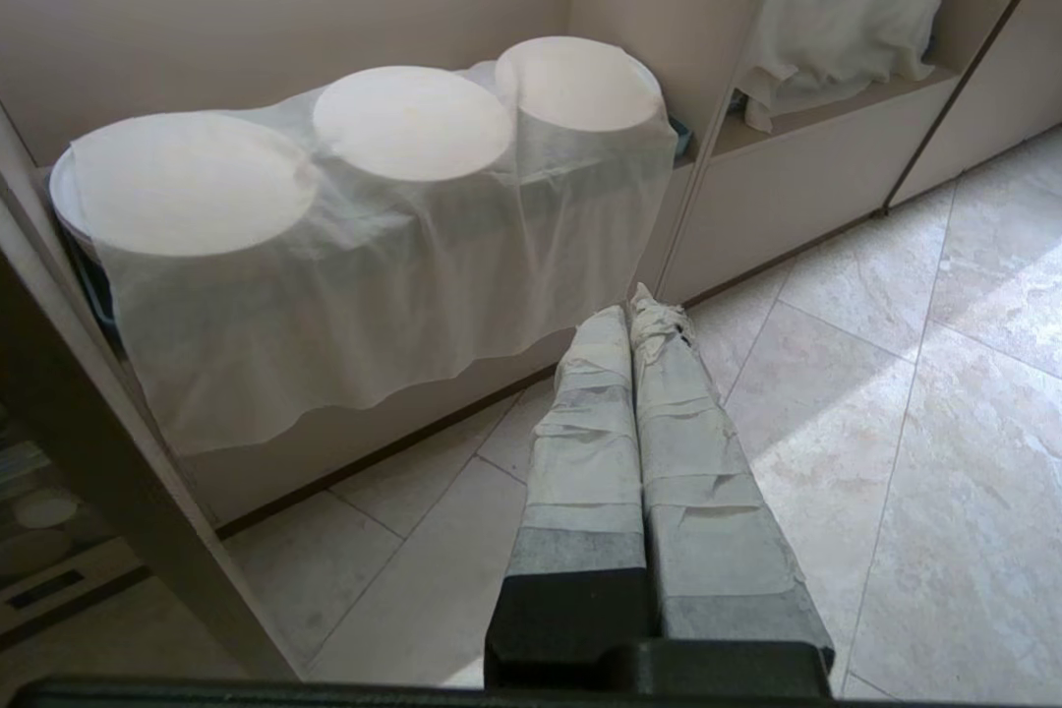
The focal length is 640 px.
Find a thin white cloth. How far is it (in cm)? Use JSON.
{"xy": [338, 247], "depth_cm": 70.8}
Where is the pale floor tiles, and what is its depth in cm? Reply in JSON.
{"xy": [977, 393], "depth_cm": 141.1}
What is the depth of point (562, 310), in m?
1.041
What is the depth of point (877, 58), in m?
1.323
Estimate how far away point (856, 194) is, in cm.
159.8
